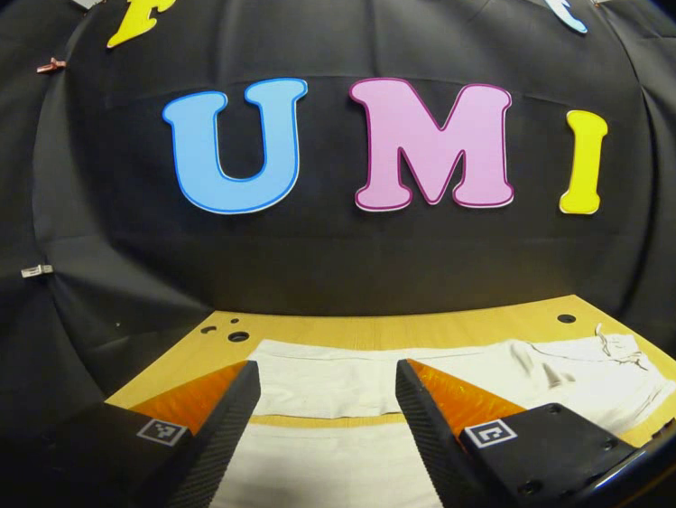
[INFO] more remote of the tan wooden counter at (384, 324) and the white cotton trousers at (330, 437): tan wooden counter
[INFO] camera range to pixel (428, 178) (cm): 53.6
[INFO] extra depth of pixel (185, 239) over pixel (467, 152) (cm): 13.3
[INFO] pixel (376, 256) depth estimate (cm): 62.7
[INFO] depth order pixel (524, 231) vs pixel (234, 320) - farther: pixel (234, 320)
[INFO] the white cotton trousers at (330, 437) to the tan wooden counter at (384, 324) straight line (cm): 37.4
